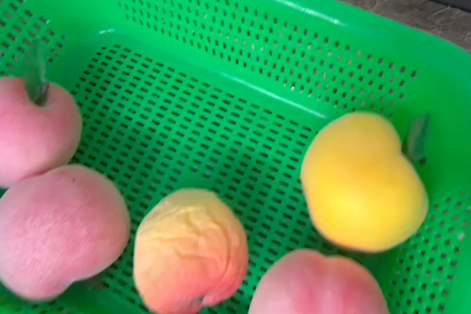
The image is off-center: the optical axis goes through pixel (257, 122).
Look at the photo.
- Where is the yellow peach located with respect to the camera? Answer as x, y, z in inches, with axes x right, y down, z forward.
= [2.3, 1.4, 9.0]
